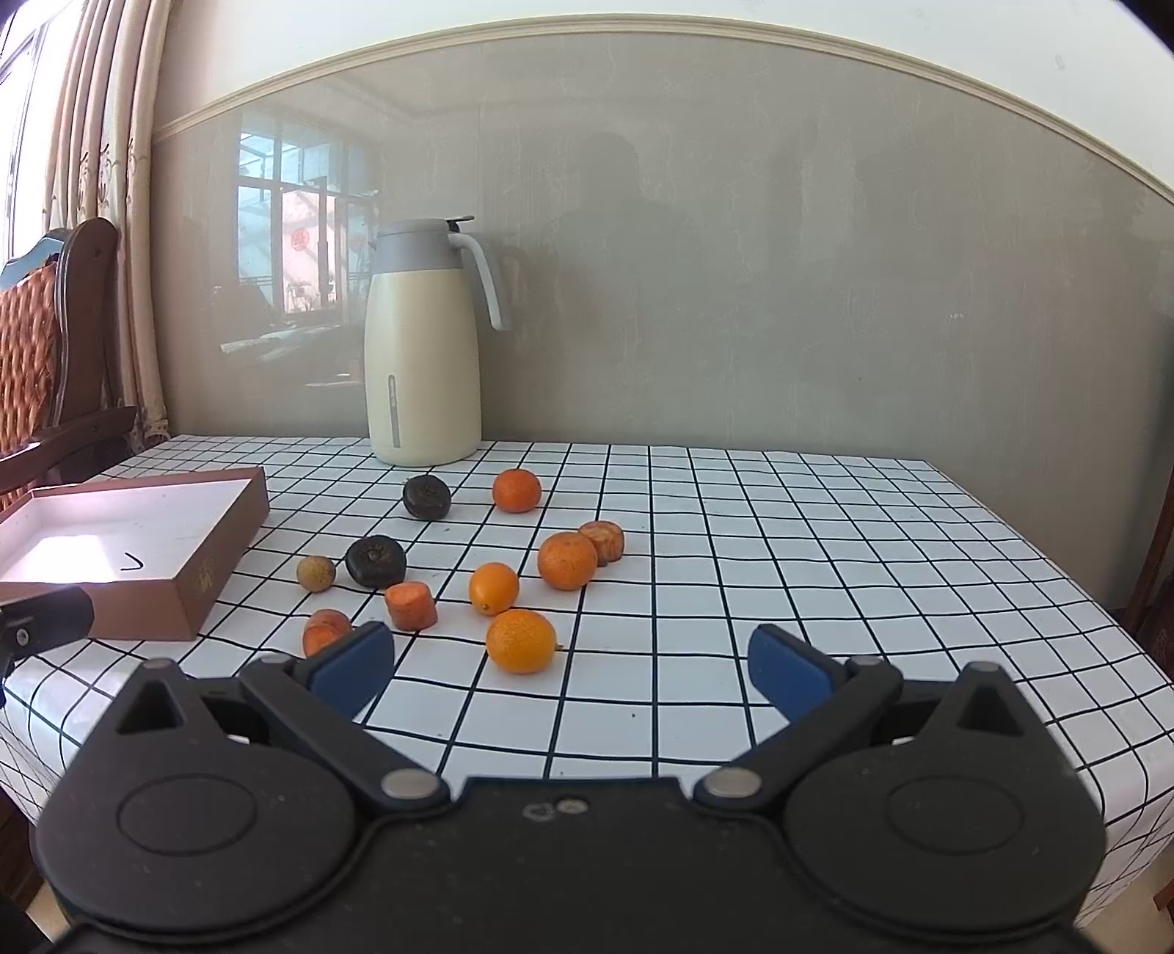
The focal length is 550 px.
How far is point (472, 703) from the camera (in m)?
0.26
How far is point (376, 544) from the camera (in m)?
0.36
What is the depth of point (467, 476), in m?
0.56
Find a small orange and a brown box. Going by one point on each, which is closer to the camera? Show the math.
Small orange: pixel (491, 584), depth ≈ 32.7 cm
Brown box: pixel (152, 548), depth ≈ 38.2 cm
Depths: 32.7 < 38.2
Closer to the camera: small orange
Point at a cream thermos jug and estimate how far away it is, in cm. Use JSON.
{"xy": [422, 369], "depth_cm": 54.8}
